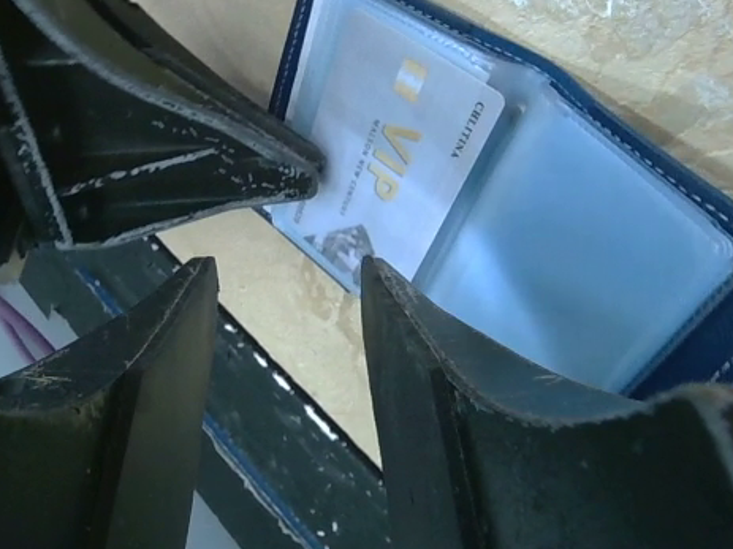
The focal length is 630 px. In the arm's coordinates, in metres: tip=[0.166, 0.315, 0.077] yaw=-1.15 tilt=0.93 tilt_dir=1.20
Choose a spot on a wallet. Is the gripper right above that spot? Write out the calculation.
Wallet: pixel (480, 171)
Where the gripper would land: (412, 220)
Gap right in the image ≈ 0.020 m
Gap up in the image ≈ 0.018 m
Image right, in the arm's axes = (cos(yaw), sin(yaw)) = (cos(-1.15), sin(-1.15)) = (0.408, -0.913)
Image up, in the arm's axes = (-sin(yaw), cos(yaw)) = (0.913, 0.408)
Move = gap right × image right + gap up × image up = 0.020 × (0.408, -0.913) + 0.018 × (0.913, 0.408) = (0.025, -0.011) m
New position = tip + move = (0.166, 0.315) + (0.025, -0.011) = (0.191, 0.304) m
Length of the move = √(0.025² + (-0.011)²) = 0.027 m
Lined up (within 0.02 m)? 0.027 ≥ 0.02, so no
